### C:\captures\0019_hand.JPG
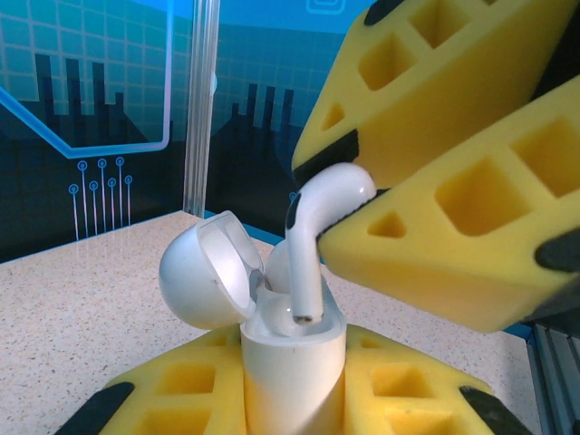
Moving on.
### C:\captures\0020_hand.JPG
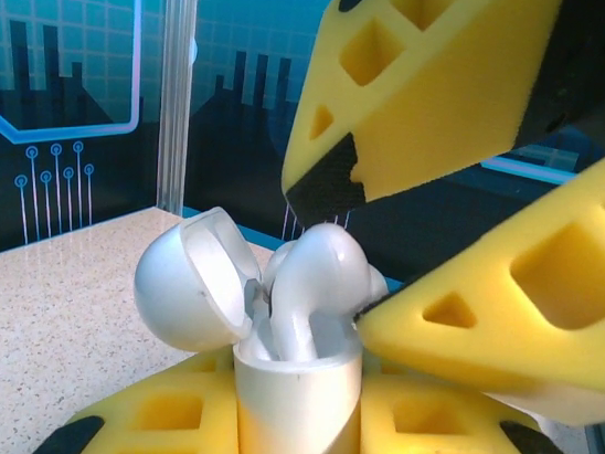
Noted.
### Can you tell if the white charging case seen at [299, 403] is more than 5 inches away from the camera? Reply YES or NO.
NO

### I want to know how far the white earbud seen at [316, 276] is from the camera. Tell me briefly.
Its depth is about 2.8 inches.

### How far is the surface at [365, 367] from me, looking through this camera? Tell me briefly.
Around 3.0 inches.

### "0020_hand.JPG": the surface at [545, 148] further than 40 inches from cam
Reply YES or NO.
NO

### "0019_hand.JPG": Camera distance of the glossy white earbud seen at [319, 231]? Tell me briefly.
Close to 2.6 inches.

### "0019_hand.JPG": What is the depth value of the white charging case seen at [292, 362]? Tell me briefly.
2.4 inches or so.

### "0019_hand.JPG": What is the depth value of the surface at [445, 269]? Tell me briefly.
That's 2.0 inches.

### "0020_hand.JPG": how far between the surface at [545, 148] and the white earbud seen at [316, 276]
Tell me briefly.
It's about 23.1 inches.

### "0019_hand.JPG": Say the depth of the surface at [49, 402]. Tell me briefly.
Close to 12.6 inches.

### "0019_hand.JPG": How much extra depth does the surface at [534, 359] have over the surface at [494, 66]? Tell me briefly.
16.6 inches more distance.

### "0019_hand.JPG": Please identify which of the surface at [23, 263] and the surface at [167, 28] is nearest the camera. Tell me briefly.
The surface at [23, 263] is closer.

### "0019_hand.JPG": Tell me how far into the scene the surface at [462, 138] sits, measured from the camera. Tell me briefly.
Maybe 3.2 inches.

